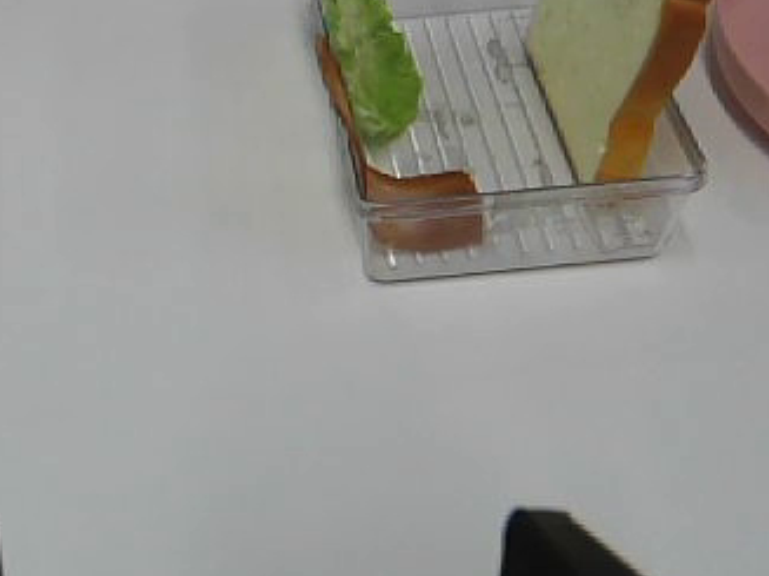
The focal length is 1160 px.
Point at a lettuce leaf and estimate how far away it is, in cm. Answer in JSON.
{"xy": [375, 55], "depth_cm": 49.7}
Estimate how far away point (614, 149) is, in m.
0.472
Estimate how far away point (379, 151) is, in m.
0.524
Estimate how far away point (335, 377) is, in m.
0.442
